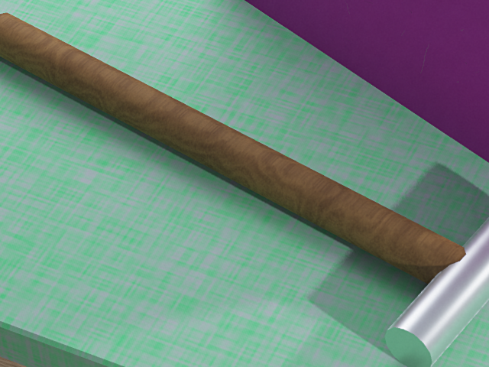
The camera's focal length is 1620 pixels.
In the actual world, pixel (280, 196) is how far from pixel (459, 248)? 3.9 inches.
From pixel (474, 145), how far is pixel (372, 34)? 3.3 inches.
If I'm looking through this camera, how far away is pixel (459, 248)? 31.4 inches.
Looking at this photo, what's the depth of pixel (280, 196)? 33.1 inches.
